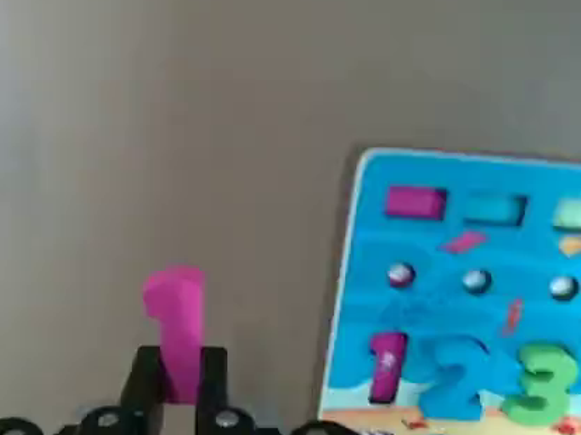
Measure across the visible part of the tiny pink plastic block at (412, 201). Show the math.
Actual span: about 2.3 cm
Opposite edges: (388, 199), (445, 204)
Span in pixels = sqrt((445 - 388)^2 + (204 - 199)^2) = 57 px
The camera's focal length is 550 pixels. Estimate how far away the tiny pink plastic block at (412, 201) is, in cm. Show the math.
Distance from the camera = focal length * actual span / span in pixels = 550 * 2.3 / 57 = 22.2 cm
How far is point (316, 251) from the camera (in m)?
0.23
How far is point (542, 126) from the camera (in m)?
0.22
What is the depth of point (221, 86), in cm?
21.6
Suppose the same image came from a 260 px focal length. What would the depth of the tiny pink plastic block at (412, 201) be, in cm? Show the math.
Distance from the camera = focal length * actual span / span in pixels = 260 * 2.3 / 57 = 10.5 cm
